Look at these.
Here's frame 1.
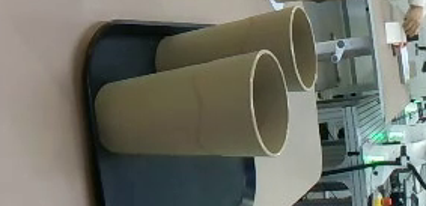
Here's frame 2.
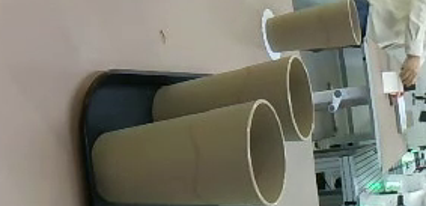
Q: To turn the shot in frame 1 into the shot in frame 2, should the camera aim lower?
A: no
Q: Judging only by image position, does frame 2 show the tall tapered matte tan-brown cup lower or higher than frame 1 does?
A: lower
